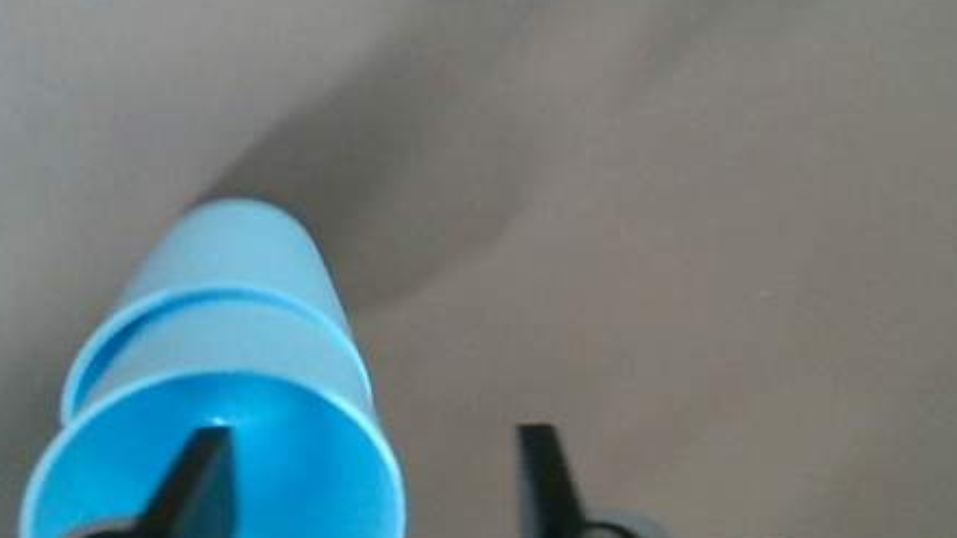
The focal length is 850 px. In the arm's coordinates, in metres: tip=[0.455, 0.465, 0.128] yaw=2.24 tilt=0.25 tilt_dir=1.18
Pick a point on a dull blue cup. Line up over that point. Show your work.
Dull blue cup: at (226, 333)
Where the gripper would land: (374, 432)
Gap right in the picture ≈ -0.030 m
Gap up in the picture ≈ 0.016 m
Picture right, in the arm's axes = (cos(yaw), sin(yaw)) = (cos(2.24), sin(2.24)) = (-0.620, 0.784)
Picture up, in the arm's axes = (-sin(yaw), cos(yaw)) = (-0.784, -0.620)
Move = gap right × picture right + gap up × picture up = -0.030 × (-0.620, 0.784) + 0.016 × (-0.784, -0.620) = (0.006, -0.033) m
Target = tip + move = (0.455, 0.465) + (0.006, -0.033) = (0.461, 0.432) m
Distance to move = √(0.006² + (-0.033)²) = 0.034 m
Lined up before the move (within 0.02 m)? 0.034 ≥ 0.02, so no
